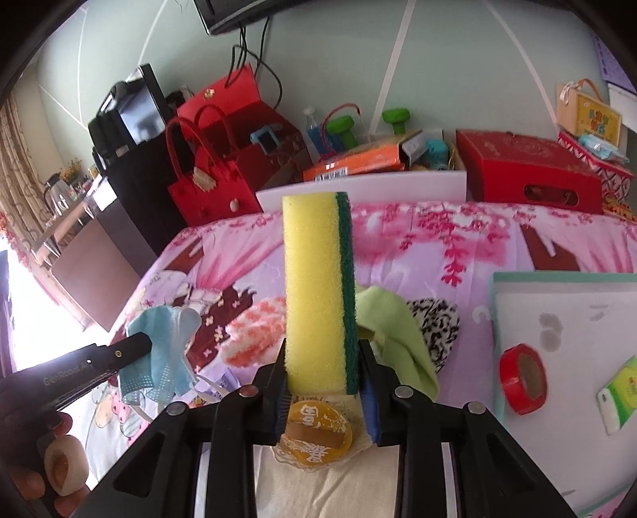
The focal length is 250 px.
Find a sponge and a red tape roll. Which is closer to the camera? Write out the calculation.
Sponge: pixel (321, 342), depth ≈ 9.2 cm
Red tape roll: pixel (522, 375), depth ≈ 11.6 cm
Comparison: 9.2 < 11.6
Closer to the camera: sponge
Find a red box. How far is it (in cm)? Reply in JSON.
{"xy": [509, 168], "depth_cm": 31.4}
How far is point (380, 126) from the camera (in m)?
0.567
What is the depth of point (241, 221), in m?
0.480
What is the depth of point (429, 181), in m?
0.352
